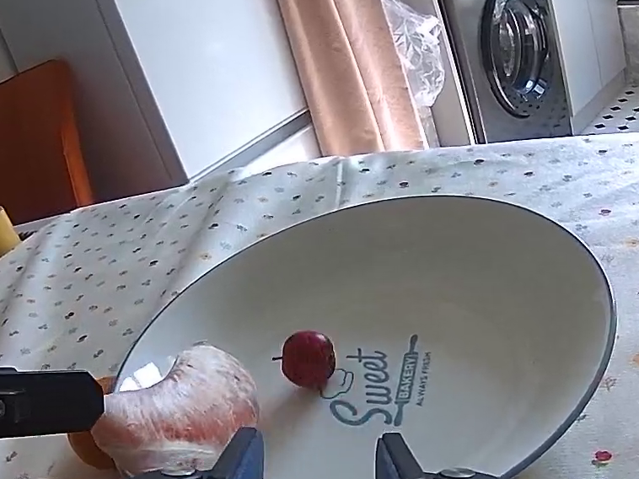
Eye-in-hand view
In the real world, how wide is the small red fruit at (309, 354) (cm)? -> Approximately 2.4 cm
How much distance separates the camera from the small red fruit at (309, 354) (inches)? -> Approximately 10.4 in
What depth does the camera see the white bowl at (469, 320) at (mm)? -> Approximately 275 mm
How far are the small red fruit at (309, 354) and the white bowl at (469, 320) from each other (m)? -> Approximately 0.073 m
